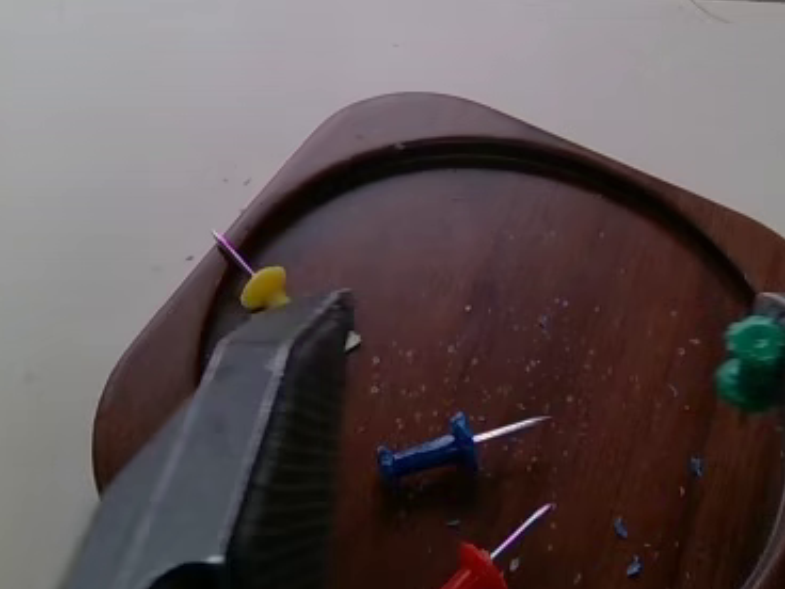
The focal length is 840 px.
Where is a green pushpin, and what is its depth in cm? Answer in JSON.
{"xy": [756, 342], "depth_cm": 9.7}
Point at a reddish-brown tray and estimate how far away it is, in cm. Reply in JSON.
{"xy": [534, 278], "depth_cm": 14.3}
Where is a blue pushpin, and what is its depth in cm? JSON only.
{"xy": [453, 449], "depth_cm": 12.4}
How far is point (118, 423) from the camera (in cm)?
11.8
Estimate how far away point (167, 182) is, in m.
0.154
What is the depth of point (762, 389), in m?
0.097
